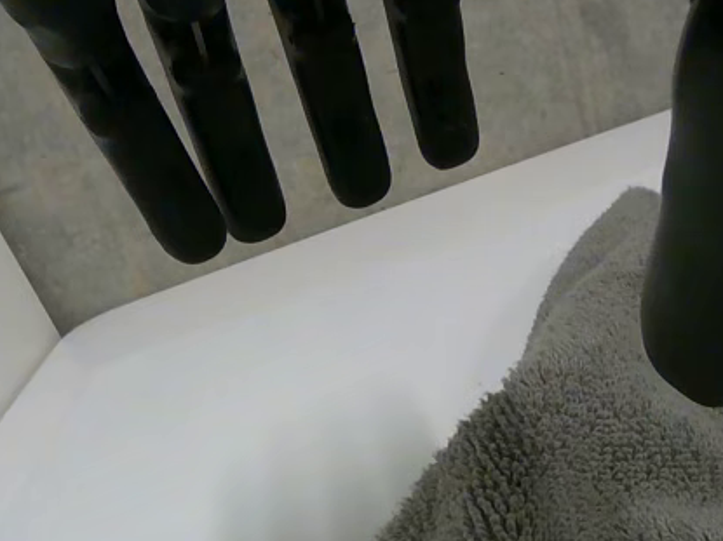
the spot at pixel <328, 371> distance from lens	15.0 inches
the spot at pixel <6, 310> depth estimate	23.3 inches
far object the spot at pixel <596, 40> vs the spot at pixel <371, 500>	the spot at pixel <596, 40>
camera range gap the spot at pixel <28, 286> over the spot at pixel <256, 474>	13.2 inches
